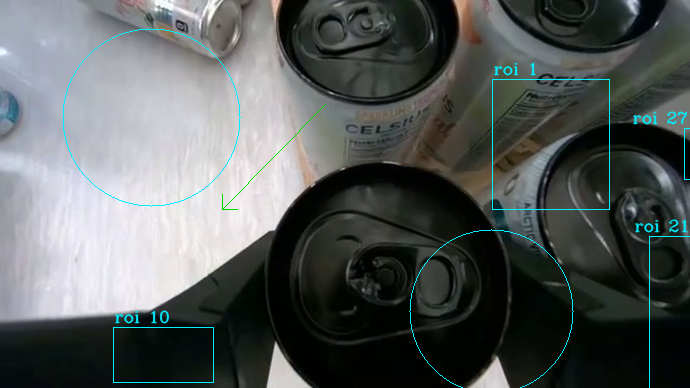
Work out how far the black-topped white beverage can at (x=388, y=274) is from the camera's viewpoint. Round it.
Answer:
3 inches
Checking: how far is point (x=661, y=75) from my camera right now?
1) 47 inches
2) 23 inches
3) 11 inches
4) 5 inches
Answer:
4) 5 inches
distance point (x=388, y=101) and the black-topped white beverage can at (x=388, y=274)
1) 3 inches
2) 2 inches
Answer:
2) 2 inches
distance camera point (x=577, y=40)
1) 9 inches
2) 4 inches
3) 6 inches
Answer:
2) 4 inches
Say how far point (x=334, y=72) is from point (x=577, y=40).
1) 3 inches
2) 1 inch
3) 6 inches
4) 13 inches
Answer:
1) 3 inches
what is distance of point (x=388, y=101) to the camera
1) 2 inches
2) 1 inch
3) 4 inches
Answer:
3) 4 inches
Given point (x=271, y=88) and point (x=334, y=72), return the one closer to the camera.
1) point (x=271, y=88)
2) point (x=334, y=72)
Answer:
2) point (x=334, y=72)
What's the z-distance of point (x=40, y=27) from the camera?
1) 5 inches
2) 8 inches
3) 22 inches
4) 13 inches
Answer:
4) 13 inches
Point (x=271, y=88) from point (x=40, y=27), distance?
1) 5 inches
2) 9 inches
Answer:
2) 9 inches
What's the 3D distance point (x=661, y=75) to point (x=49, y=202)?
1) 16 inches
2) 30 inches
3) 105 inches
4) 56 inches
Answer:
1) 16 inches
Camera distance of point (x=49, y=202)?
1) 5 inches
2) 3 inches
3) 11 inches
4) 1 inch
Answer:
3) 11 inches
